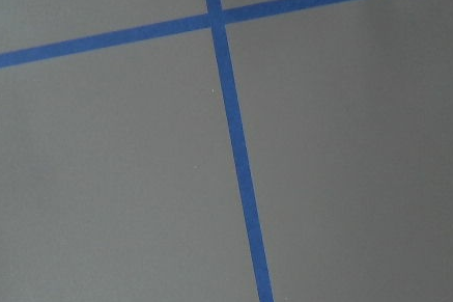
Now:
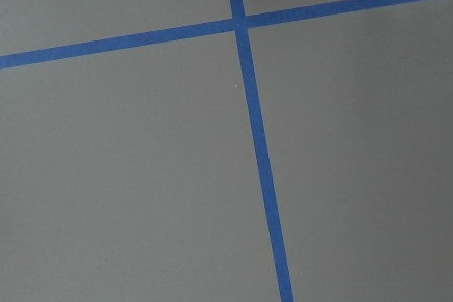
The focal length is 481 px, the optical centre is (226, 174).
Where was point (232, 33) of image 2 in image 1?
[208, 30]
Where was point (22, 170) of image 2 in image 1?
out of view
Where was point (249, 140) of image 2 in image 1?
[228, 151]
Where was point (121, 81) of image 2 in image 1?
[88, 87]
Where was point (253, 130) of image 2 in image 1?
[232, 139]
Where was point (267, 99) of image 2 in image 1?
[248, 104]
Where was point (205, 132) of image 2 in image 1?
[180, 142]
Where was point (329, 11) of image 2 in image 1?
[319, 2]
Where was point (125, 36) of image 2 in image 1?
[91, 37]
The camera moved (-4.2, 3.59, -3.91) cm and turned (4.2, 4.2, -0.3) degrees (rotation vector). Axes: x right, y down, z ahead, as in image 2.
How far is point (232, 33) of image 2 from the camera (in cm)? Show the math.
Match in image 1: (208, 30)
Lens distortion: small
Without the rotation = (208, 30) rotated by (-4.2, -4.2, 0.3) degrees = (174, 67)
Shift in x = 174 - 232 = -58 px
Pixels from centre = 174 - 226 = -52 px
Depth = (focal length * move right - pixels from centre * move ahead) / shift = (481 * (-4.2) - (-52) * (-3.91)) / (-58) = (-2020.2 - 203.32) / (-58) = -2223.52 / (-58) = 38.3 cm
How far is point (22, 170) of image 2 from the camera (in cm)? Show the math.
Match in image 1: out of view, so can't triangulate
Depth ~ 38.3 cm
